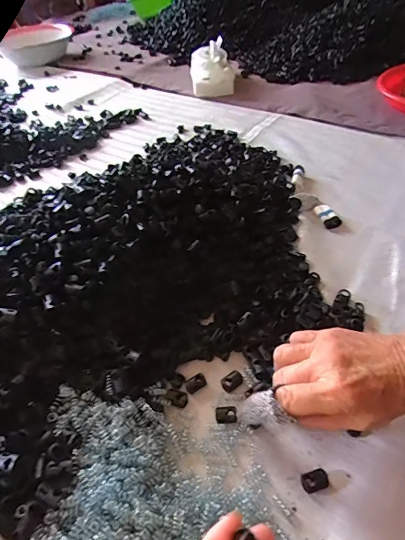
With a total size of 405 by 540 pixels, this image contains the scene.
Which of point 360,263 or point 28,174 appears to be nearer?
point 360,263

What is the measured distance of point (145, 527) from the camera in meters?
0.248

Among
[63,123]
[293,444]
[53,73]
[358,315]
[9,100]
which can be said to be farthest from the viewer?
[53,73]

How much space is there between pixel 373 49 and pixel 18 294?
77.8 cm

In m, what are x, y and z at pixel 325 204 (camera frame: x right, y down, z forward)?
(0.171, -0.092, 0.515)

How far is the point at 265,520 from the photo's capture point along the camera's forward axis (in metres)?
0.268

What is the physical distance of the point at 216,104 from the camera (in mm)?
786

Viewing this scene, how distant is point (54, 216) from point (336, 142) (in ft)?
1.531

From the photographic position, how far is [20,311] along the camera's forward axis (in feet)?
1.070

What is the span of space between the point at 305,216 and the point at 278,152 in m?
0.182

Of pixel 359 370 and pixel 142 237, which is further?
pixel 142 237

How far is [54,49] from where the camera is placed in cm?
108.9

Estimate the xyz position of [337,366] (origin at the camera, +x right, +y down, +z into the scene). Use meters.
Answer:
(0.098, 0.070, 0.268)

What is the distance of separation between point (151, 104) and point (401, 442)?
2.569ft

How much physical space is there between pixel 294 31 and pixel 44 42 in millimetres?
721

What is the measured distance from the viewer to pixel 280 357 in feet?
1.014

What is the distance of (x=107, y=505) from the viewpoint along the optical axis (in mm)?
253

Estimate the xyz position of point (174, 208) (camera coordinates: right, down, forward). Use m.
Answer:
(-0.032, -0.069, 0.419)

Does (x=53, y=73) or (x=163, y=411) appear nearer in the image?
(x=163, y=411)

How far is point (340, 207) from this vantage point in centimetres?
50.2

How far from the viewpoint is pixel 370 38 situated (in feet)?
2.368

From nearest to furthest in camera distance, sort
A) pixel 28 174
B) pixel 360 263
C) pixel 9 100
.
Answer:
pixel 360 263, pixel 28 174, pixel 9 100

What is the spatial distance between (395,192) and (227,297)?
29.6 centimetres
